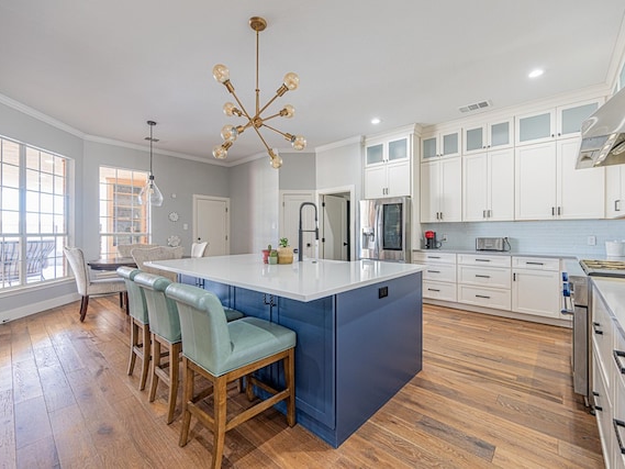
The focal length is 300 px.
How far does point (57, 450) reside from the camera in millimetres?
1600

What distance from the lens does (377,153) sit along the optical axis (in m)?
5.11

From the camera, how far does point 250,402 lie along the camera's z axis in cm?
205

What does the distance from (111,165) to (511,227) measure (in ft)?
21.9

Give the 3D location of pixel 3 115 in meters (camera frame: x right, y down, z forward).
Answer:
(-3.93, -1.51, 3.75)

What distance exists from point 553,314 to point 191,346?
4022 millimetres

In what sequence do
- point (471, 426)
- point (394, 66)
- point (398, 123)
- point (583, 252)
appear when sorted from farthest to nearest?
point (398, 123) > point (583, 252) > point (394, 66) > point (471, 426)

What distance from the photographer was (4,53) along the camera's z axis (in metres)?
2.74

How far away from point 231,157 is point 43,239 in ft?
12.0

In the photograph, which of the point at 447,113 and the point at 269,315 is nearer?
the point at 269,315

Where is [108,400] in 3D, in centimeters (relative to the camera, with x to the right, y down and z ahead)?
(-143, 116, 207)

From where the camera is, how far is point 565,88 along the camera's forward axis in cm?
348

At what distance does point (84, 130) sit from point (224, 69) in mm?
4230

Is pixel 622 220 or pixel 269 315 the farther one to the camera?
pixel 622 220

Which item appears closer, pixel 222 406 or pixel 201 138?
pixel 222 406

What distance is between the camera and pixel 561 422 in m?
1.84

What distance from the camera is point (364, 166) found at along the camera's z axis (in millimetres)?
5239

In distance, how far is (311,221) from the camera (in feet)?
19.7

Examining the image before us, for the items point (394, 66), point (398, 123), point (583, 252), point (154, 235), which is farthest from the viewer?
point (154, 235)

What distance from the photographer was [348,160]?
5.41m

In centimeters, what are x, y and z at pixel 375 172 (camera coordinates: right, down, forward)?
(106, -104, 508)

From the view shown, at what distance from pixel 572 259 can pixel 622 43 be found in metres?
2.04

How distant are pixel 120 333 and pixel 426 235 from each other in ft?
14.4
